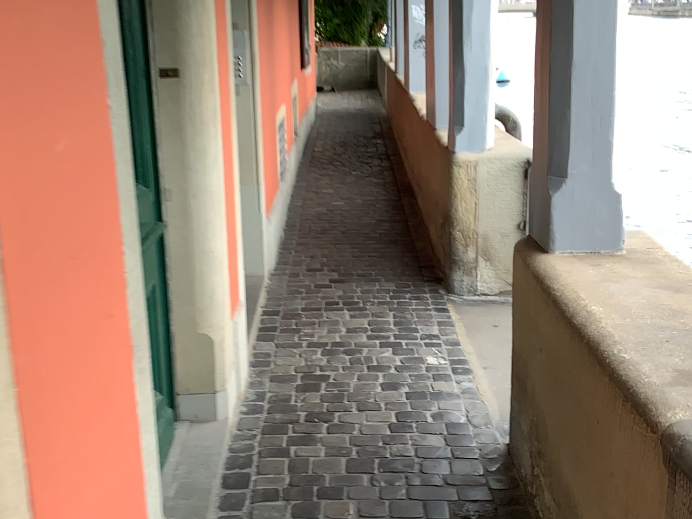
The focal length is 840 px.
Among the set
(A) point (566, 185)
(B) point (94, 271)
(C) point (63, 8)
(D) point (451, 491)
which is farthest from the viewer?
(D) point (451, 491)

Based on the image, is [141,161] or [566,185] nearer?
[141,161]

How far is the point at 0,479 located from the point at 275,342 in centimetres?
287

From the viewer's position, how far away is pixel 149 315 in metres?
2.55

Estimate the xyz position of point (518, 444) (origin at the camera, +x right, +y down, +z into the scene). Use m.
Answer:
(0.55, 0.59, 2.72)

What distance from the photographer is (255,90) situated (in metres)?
4.23

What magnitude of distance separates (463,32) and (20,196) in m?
3.45

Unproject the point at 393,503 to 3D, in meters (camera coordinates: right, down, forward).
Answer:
(0.14, 0.73, 2.56)

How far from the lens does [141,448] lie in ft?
5.10

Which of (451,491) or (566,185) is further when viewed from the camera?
(451,491)

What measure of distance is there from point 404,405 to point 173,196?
1.18 meters

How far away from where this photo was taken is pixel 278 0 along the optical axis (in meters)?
4.87

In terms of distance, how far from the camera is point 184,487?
251cm

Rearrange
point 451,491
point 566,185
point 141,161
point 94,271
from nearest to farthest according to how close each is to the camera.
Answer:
point 94,271 < point 141,161 < point 566,185 < point 451,491

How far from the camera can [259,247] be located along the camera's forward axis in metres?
4.63

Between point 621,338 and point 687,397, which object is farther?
point 621,338

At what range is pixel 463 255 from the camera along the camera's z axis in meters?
4.45

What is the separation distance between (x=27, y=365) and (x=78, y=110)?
0.42 metres

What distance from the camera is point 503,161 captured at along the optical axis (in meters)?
4.26

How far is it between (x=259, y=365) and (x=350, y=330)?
564 mm

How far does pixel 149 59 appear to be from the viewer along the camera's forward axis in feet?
7.85

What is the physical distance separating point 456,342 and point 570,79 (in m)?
1.72

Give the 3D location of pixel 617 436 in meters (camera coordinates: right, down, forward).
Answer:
(0.54, 0.35, 1.71)
